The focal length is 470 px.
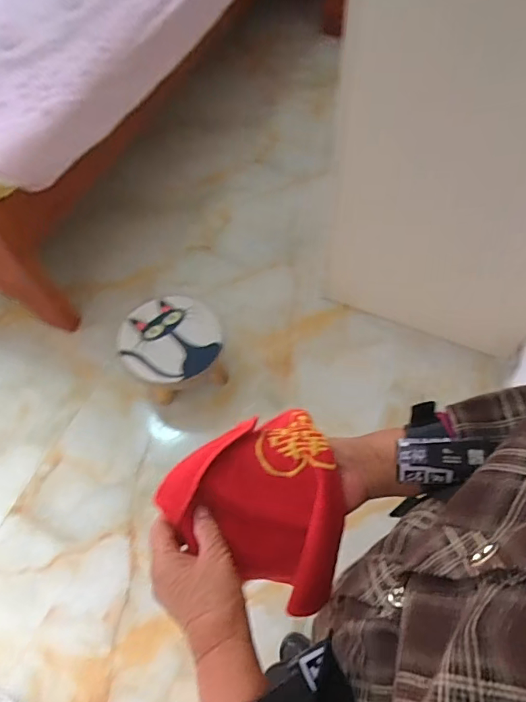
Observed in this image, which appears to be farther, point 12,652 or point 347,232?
point 347,232

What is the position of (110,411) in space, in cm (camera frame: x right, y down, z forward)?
(-40.3, 17.8, 132.6)

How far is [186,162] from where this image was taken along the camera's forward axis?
1.738 meters

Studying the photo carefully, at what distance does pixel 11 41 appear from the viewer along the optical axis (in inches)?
50.62

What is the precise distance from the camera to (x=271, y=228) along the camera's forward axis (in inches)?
69.05

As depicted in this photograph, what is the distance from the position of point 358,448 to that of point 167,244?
4.364 feet

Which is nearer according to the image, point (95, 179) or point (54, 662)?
point (54, 662)

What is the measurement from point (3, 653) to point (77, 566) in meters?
0.224

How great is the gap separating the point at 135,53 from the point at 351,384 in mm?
1132

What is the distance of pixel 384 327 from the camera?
1.477 metres

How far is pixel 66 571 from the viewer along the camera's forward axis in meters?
1.152

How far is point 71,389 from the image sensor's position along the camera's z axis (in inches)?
56.12

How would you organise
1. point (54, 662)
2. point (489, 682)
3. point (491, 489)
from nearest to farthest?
1. point (489, 682)
2. point (491, 489)
3. point (54, 662)

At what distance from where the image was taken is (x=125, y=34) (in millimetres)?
1381

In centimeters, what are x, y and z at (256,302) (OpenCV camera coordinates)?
(-0.6, -13.4, 149.1)

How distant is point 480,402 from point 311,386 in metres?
1.050

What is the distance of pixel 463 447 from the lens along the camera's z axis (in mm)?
325

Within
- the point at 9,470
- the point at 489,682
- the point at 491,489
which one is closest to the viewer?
the point at 489,682

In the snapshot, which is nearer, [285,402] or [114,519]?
[114,519]

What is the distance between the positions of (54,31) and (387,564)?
1.626m

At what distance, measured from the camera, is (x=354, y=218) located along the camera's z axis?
1778 millimetres

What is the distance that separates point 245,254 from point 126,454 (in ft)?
2.600

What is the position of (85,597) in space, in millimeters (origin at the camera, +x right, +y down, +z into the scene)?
(-412, 593, 1112)
